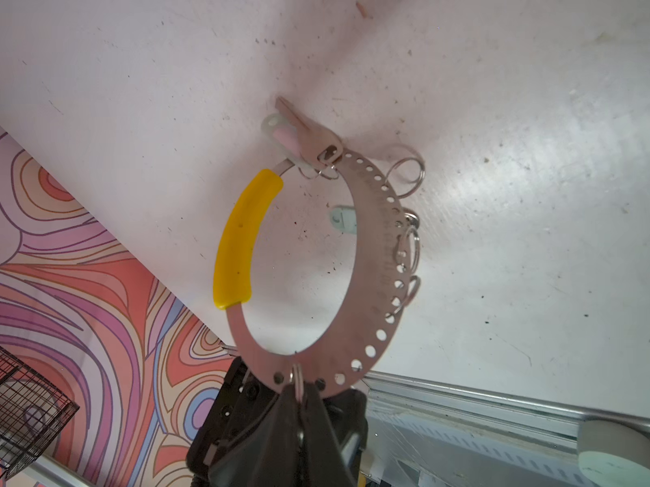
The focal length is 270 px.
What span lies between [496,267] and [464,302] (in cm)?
4.1

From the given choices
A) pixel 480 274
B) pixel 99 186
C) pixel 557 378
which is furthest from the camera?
pixel 99 186

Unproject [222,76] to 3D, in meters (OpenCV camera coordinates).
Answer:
(-0.071, -0.108, 0.180)

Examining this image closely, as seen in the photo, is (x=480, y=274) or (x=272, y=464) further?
(x=480, y=274)

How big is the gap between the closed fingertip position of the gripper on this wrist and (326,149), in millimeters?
133

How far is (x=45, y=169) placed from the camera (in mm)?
514

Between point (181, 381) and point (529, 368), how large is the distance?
2.381ft

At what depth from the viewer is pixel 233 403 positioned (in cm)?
17.3

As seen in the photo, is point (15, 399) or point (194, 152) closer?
point (194, 152)

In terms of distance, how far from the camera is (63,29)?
0.728ft

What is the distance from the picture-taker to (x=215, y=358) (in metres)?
0.73

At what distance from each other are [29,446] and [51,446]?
0.187ft

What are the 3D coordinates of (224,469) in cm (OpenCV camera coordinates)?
(-4.8, 10.2, 12.6)

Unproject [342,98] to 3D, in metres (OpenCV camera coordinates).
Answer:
(0.009, -0.077, 0.155)

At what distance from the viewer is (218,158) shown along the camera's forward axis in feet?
0.78

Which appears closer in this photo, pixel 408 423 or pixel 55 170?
pixel 408 423

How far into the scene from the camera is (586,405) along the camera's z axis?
8.80 inches

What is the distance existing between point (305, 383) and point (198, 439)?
0.388 ft

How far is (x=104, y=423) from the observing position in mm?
552

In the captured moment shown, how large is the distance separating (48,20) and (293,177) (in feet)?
0.89

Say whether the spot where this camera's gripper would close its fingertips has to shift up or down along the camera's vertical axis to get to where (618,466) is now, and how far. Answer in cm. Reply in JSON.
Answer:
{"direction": "down", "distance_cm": 9.1}

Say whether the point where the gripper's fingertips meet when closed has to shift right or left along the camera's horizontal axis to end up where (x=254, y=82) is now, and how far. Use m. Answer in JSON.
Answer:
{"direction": "left", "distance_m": 0.035}

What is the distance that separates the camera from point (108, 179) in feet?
1.28

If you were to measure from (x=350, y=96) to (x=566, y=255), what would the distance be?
139 mm

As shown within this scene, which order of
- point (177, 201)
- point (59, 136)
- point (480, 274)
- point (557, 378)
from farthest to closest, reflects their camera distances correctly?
point (59, 136) > point (177, 201) > point (557, 378) > point (480, 274)

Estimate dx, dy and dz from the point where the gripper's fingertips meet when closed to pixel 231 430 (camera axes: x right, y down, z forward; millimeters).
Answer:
(-41, 48, 54)

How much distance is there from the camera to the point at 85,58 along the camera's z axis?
0.23m
